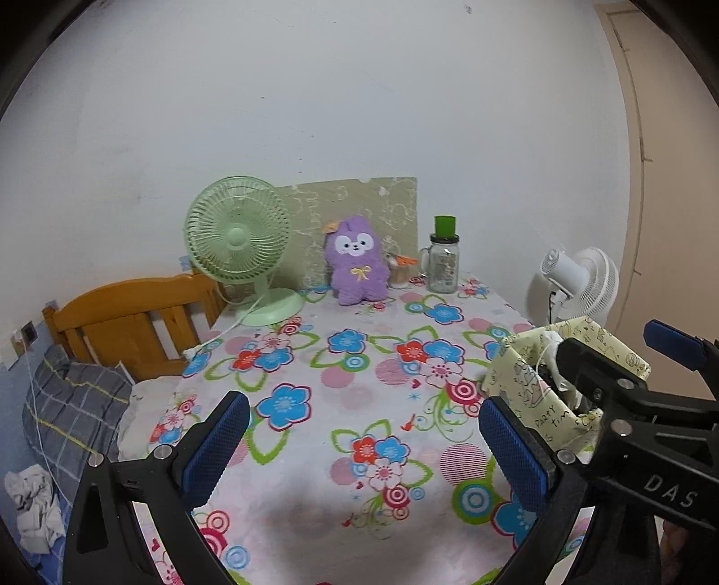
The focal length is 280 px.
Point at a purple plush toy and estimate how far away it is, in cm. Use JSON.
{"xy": [357, 261], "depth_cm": 62.1}
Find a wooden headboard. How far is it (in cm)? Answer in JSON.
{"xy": [130, 315], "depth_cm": 65.3}
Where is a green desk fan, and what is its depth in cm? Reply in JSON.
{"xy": [237, 243], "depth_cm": 45.3}
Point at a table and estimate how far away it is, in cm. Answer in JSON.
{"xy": [332, 383], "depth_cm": 40.9}
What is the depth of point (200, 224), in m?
0.43
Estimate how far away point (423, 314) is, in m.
0.58
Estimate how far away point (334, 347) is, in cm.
49.3
